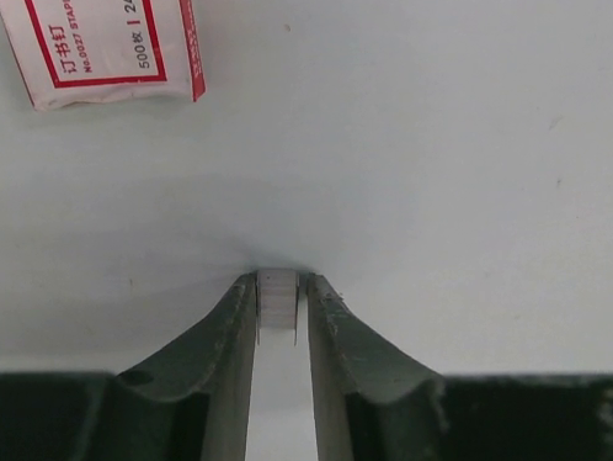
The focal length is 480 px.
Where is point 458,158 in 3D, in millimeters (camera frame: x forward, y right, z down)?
(122, 38, -18)

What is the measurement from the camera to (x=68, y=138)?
0.119 meters

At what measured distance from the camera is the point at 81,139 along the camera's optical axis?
12.0cm

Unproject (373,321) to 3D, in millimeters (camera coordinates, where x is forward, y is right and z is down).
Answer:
(153, 21, 28)

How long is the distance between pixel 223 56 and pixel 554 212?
9.5cm

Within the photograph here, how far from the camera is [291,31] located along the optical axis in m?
0.105

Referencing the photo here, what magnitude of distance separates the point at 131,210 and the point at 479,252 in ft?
0.322

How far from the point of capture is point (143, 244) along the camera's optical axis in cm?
13.8

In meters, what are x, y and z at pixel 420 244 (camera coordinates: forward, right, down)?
(0.136, 0.032, 0.004)

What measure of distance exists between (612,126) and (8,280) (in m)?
0.175

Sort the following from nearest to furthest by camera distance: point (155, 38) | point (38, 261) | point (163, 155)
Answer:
1. point (155, 38)
2. point (163, 155)
3. point (38, 261)

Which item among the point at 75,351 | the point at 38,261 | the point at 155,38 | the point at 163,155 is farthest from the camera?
the point at 75,351

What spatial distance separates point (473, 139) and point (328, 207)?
0.132 ft

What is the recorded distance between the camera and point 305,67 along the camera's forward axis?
0.359 ft

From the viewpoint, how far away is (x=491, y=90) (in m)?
0.112

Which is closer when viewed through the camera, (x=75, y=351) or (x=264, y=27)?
(x=264, y=27)

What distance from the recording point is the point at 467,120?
11.6cm

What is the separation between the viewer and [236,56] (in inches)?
4.25

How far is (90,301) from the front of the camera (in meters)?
0.151

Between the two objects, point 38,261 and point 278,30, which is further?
point 38,261

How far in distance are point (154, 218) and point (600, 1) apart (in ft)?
0.387

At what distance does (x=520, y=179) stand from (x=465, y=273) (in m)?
0.032

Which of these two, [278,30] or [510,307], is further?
[510,307]
